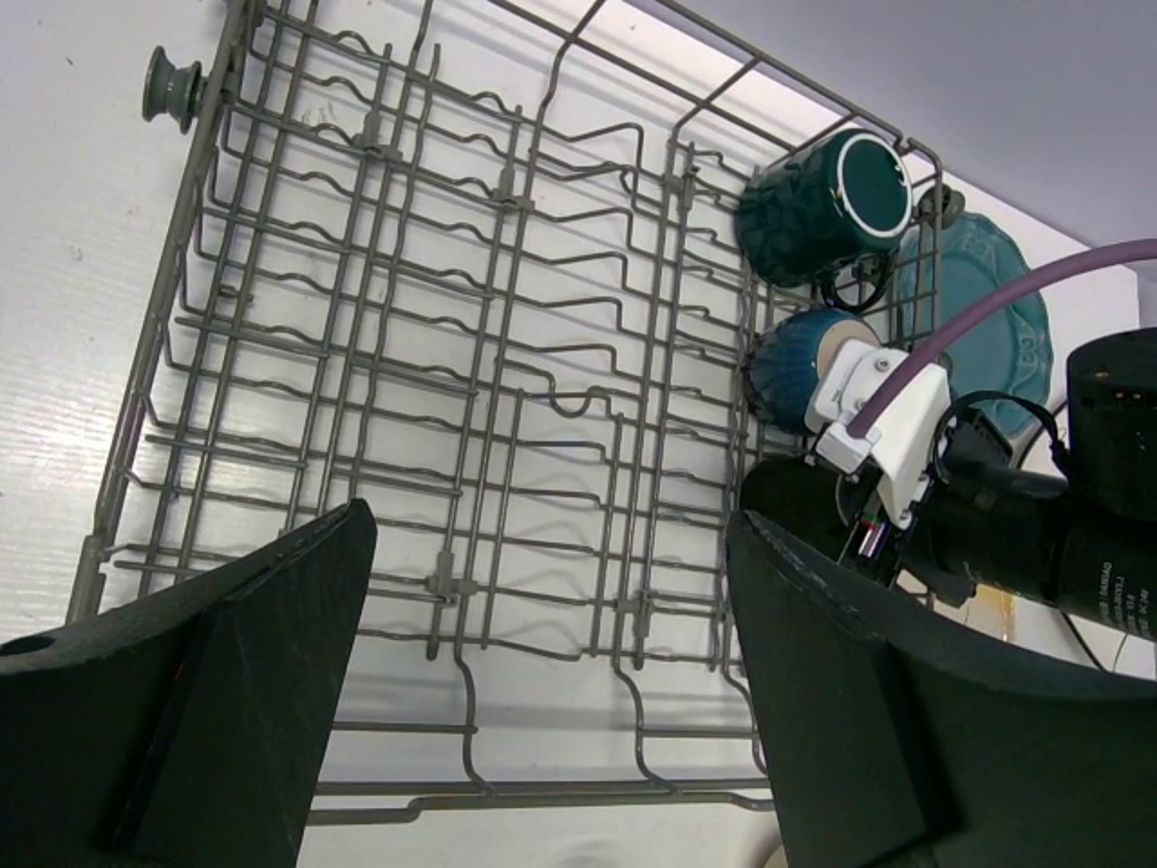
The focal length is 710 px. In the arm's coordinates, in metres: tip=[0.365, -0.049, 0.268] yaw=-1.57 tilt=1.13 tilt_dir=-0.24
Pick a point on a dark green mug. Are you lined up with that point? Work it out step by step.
Dark green mug: at (828, 208)
Spot straight below the gripper: (344, 551)
Gap right in the picture ~ 0.263 m
Gap up in the picture ~ 0.220 m
Picture right, in the arm's axes = (cos(yaw), sin(yaw)) = (cos(-1.57), sin(-1.57)) = (0.001, -1.000)
Picture up, in the arm's axes = (-sin(yaw), cos(yaw)) = (1.000, 0.001)
Move = gap right * picture right + gap up * picture up = 0.263 * (0.001, -1.000) + 0.220 * (1.000, 0.001) = (0.220, -0.263) m
New position = tip + move = (0.365, -0.049) + (0.220, -0.263) = (0.585, -0.312) m
Distance to move = sqrt(0.220**2 + (-0.263)**2) = 0.343 m
Lined up (within 0.02 m)? 0.343 >= 0.02, so no
